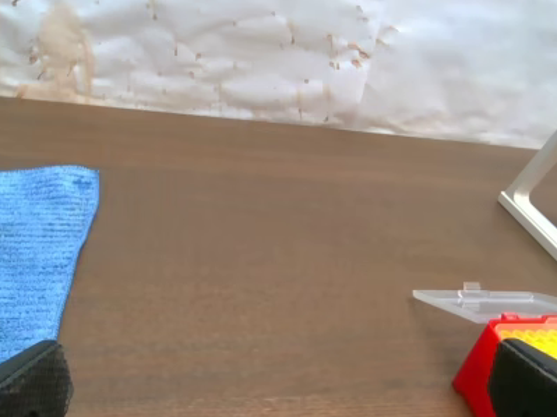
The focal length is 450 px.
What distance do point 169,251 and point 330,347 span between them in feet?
0.494

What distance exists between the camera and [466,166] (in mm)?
636

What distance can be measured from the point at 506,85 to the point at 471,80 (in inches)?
2.39

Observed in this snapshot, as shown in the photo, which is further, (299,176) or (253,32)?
(253,32)

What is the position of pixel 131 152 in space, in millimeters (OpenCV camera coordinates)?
(-162, -62, 495)

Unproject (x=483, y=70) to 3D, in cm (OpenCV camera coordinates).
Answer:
(29.6, -20.0, 65.5)

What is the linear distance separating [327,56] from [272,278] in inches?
13.94

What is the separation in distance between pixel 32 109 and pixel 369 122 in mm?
449

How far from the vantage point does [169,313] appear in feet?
1.050

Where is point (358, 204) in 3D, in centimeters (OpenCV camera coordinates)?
(8.6, -0.5, 49.6)

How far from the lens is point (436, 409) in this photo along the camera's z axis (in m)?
0.297

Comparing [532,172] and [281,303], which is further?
[532,172]

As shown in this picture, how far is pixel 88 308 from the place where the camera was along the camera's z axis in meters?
0.309

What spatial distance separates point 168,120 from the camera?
58.2 cm

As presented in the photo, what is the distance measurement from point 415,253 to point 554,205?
270 mm

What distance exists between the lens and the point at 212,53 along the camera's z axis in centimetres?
57.3

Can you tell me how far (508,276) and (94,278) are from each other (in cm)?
37.0

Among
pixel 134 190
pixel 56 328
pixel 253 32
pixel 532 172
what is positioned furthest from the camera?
pixel 253 32

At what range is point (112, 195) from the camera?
16.64 inches

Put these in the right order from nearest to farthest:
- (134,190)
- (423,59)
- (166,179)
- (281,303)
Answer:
1. (281,303)
2. (134,190)
3. (166,179)
4. (423,59)

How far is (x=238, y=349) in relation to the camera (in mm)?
306

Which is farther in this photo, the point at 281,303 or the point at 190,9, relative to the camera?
the point at 190,9

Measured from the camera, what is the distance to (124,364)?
279 millimetres
